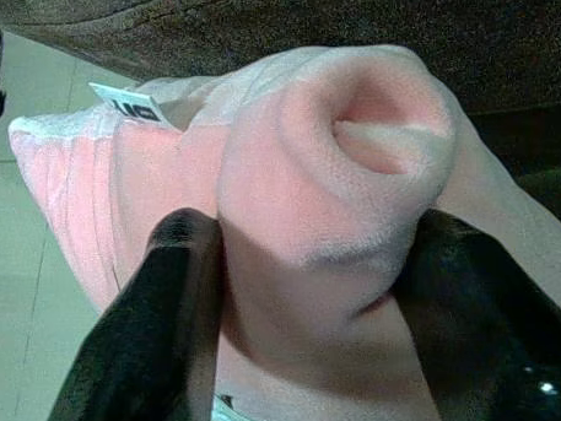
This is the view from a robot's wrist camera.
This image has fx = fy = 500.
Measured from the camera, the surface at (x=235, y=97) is 13 centimeters away.
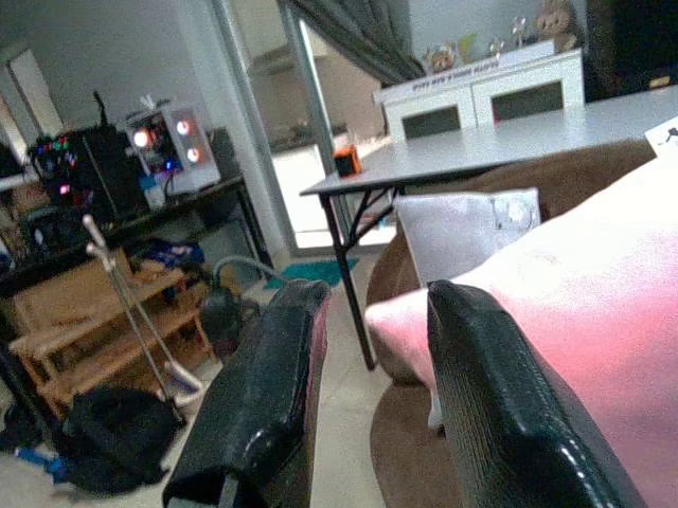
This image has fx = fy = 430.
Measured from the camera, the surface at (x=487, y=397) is 6 centimeters away.
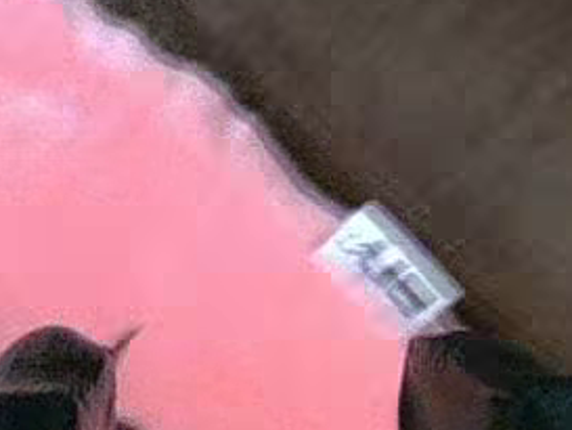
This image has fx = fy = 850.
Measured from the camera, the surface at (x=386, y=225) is 21 centimeters away.
